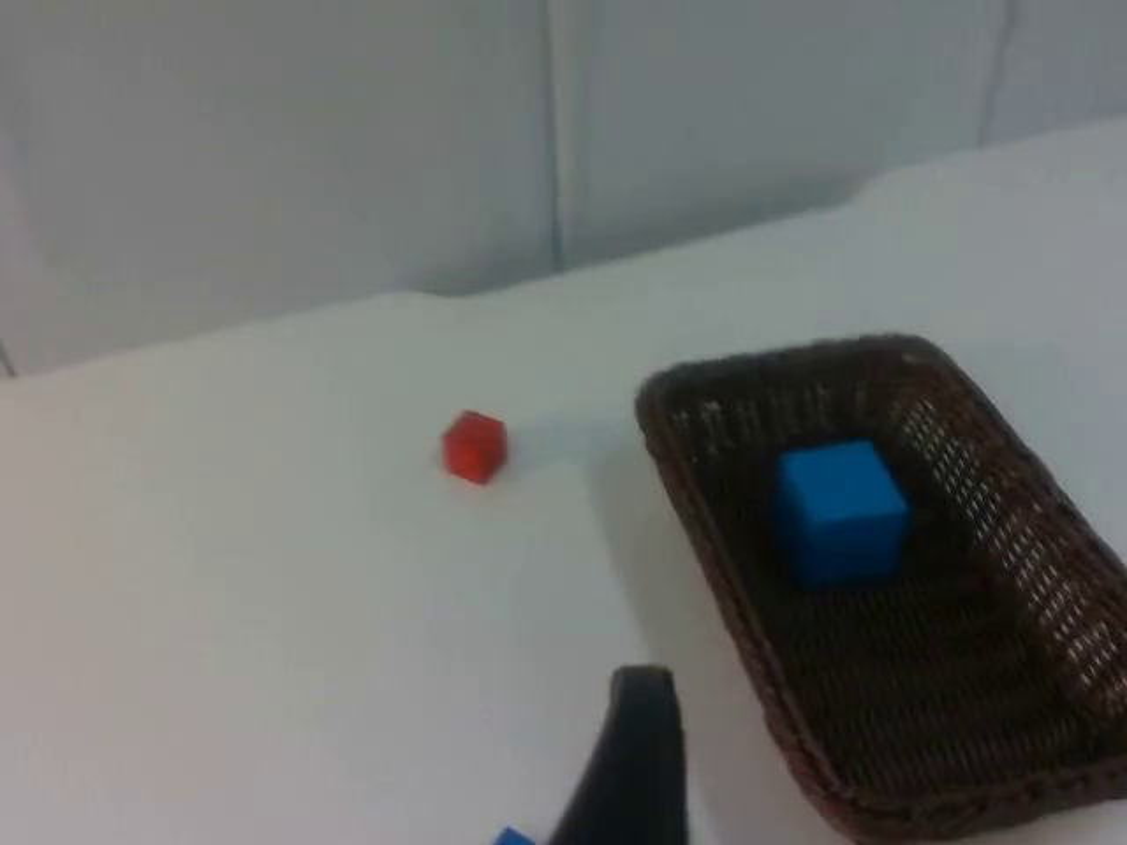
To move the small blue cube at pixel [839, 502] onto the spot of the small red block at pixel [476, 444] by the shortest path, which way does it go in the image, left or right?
Left.
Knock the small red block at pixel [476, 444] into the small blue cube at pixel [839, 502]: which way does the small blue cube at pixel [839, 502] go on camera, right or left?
Right.
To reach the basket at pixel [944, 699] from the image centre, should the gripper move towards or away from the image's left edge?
Away from.
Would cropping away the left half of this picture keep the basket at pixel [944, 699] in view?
Yes.
